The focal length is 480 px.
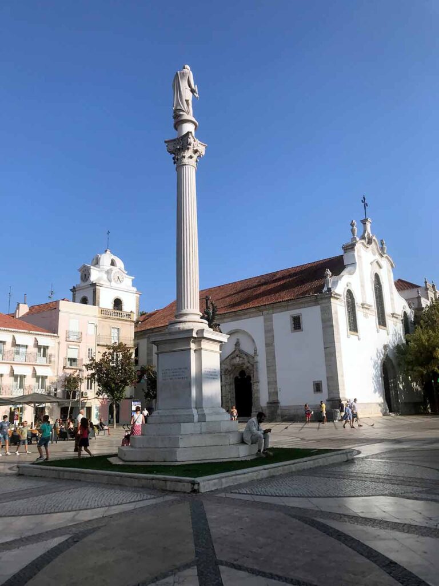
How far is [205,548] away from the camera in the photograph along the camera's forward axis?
5.17 meters

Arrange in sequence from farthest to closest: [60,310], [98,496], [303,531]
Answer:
[60,310] > [98,496] > [303,531]

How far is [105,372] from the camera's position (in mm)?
37844

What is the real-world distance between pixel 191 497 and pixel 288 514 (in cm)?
198

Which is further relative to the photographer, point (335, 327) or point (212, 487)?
point (335, 327)

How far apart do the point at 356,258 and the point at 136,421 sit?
2699 cm

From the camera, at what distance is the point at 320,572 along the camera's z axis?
440 centimetres

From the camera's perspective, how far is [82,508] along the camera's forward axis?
745 cm

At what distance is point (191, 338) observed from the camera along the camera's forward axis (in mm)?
12562

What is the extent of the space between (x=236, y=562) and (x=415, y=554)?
179 cm

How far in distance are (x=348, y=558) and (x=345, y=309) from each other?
108 feet

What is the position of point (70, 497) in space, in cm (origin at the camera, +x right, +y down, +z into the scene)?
(-264, 361, 848)

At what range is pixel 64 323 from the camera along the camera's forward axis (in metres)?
41.8

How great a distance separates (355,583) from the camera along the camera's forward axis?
413 centimetres

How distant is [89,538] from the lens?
573 centimetres

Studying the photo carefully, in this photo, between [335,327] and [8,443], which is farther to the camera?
[335,327]

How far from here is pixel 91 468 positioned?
10930 millimetres

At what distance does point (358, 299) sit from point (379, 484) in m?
31.3

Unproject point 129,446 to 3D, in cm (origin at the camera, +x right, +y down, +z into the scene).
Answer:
(-242, 411, 1284)

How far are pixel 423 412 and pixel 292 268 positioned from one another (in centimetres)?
1752

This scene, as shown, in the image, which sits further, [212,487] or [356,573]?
[212,487]

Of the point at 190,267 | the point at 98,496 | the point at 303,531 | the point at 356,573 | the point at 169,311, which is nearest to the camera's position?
the point at 356,573

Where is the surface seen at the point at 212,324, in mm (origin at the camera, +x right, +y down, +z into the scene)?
(-223, 1074, 16188)
